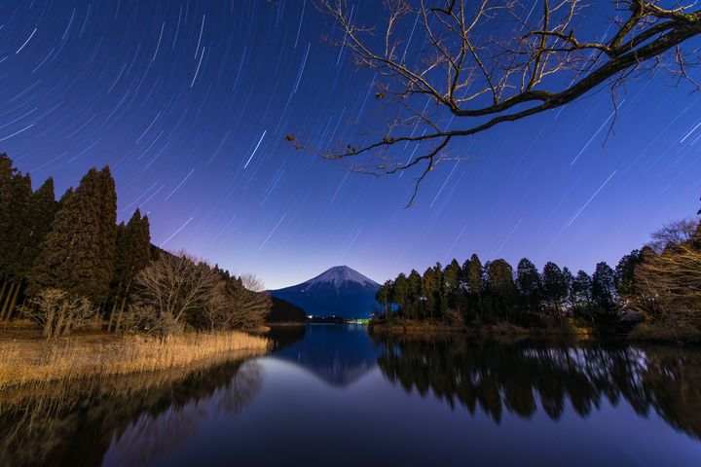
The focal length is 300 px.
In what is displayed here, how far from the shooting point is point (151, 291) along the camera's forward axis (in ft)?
82.8

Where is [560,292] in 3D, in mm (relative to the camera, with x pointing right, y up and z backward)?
(39370, -11053, -55688)

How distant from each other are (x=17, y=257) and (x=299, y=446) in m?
34.1

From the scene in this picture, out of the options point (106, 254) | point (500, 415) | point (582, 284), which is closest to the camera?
point (500, 415)

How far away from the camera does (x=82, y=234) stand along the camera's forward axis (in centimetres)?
2406

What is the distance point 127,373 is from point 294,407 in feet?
27.3

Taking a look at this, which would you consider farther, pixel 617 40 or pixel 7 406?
pixel 7 406

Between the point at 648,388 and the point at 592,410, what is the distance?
5.14m

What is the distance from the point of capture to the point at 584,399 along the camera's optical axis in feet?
41.0

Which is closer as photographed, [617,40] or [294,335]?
[617,40]

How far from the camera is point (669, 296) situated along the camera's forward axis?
30.3 feet

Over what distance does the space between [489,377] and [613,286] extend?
5435 cm

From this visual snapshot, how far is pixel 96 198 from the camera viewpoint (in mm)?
25797

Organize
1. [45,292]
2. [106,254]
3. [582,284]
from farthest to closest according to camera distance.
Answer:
1. [582,284]
2. [106,254]
3. [45,292]

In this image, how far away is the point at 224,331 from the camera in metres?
30.1

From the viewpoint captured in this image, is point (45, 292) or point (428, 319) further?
point (428, 319)

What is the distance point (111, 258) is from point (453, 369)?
31.6 m

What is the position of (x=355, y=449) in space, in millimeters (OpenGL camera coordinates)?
(141, -5694, -7836)

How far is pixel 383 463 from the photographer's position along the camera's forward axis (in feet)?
22.9

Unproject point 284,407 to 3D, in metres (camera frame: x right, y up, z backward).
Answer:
(-2.62, -6.93, -11.84)

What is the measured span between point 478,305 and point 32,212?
64889 mm

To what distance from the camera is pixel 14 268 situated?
26.1 meters

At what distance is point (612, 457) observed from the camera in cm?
750
